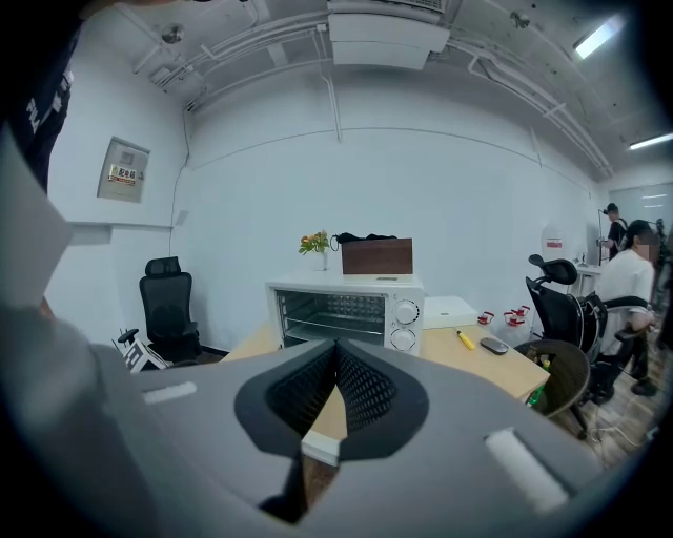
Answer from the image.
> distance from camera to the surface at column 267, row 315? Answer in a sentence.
Its depth is about 51.3 in.
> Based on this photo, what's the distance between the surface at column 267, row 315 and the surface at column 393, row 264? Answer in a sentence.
They're about 49.6 in apart.
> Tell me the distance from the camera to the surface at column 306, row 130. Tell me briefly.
Looks like 45.9 in.
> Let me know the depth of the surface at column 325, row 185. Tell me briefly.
About 46.9 in from the camera.
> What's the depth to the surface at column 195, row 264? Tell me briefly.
Around 53.2 in.
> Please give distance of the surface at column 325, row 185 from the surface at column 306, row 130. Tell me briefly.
~23.4 in
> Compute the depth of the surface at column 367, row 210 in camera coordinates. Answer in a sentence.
I'd say 46.5 in.
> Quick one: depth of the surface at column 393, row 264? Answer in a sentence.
The camera is 16.5 in from the surface at column 393, row 264.
